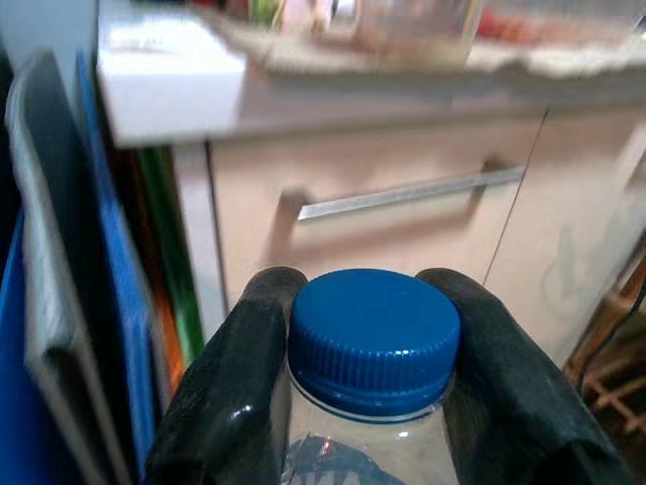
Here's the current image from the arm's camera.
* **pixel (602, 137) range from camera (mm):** 408
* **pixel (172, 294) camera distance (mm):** 317
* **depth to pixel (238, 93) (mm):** 211
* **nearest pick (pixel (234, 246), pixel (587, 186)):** pixel (234, 246)
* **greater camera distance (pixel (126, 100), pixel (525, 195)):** pixel (525, 195)
